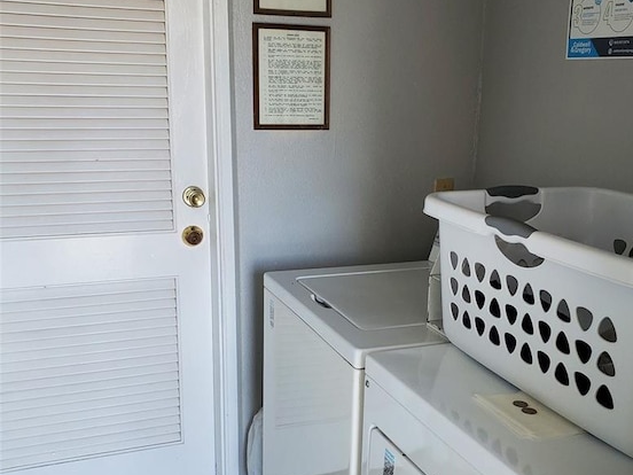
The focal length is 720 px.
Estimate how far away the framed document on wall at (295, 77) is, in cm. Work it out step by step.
Edges: (290, 24), (290, 130)
Real size ≈ 31.8 cm
Size in the image = 130 - 24 = 106 px
Distance from the camera = focal length × real size / size in the image = 720 × 31.8 / 106 = 216.0 cm
